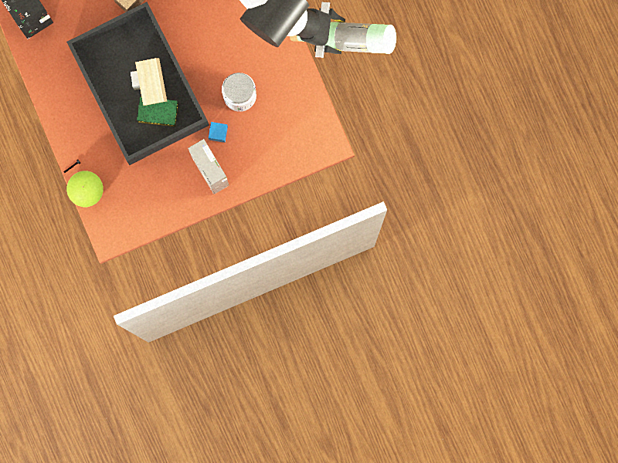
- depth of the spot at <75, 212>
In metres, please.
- 5.84 m.
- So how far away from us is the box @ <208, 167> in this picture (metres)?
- 4.82 m.
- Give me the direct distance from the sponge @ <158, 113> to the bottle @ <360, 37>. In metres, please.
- 0.57 m.
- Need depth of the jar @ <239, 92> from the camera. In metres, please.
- 4.91 m.
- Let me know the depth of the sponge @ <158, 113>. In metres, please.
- 4.98 m.
